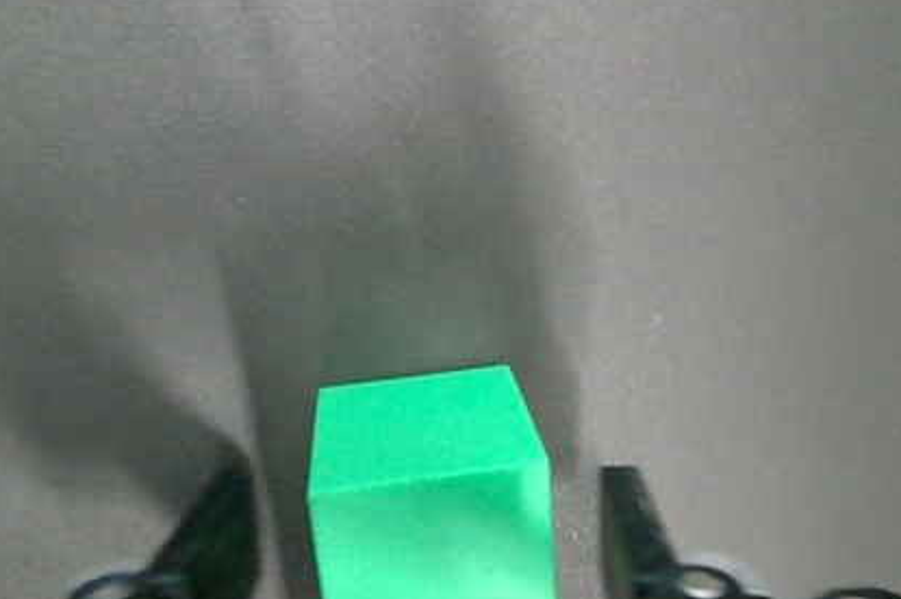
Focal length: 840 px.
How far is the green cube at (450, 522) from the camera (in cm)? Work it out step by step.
Physical span ≈ 3.5 cm
Edges: (316, 542), (552, 507)
Apparent span = √((552 - 316)² + (542 - 507)²) = 239 px
Distance = focal length × physical span / apparent span = 840 × 3.5 / 239 = 12.3 cm
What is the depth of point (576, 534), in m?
0.17
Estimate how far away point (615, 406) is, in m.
0.17
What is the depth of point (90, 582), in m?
0.11
